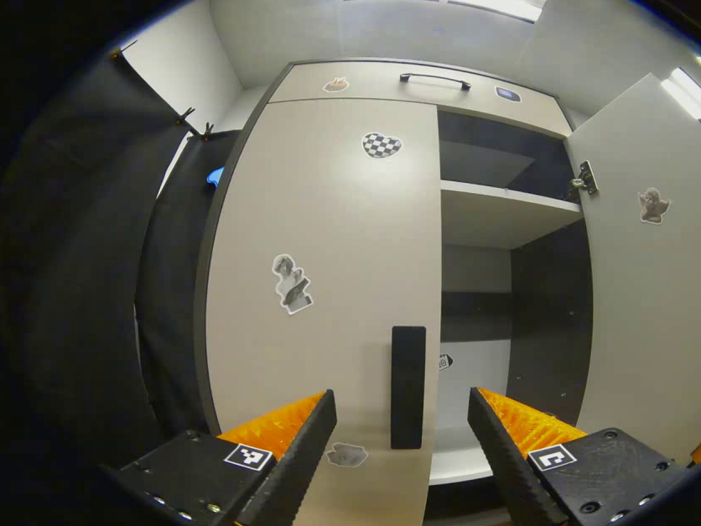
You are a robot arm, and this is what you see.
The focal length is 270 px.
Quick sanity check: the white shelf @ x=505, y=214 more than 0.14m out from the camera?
Yep.

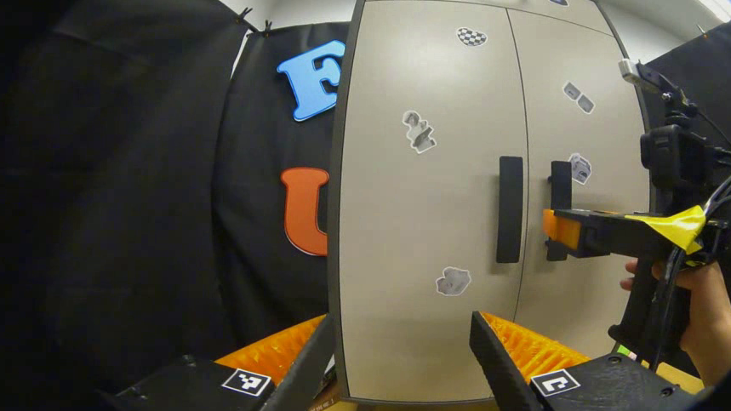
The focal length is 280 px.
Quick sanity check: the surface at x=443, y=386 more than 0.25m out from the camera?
Yep.

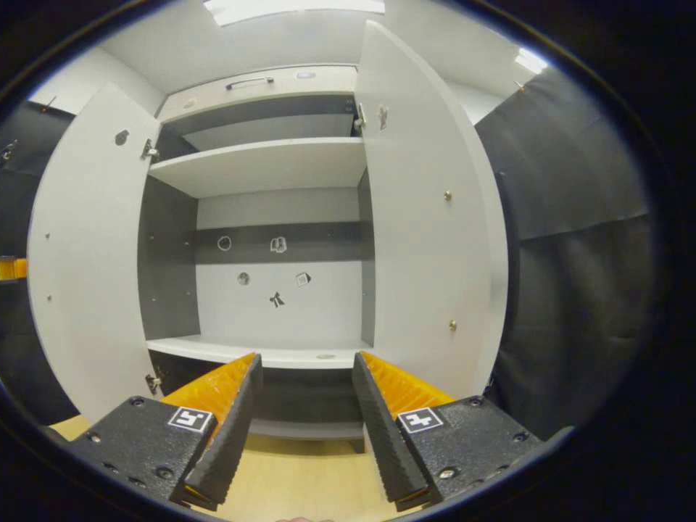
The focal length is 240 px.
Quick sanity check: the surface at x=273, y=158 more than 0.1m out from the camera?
Yep.

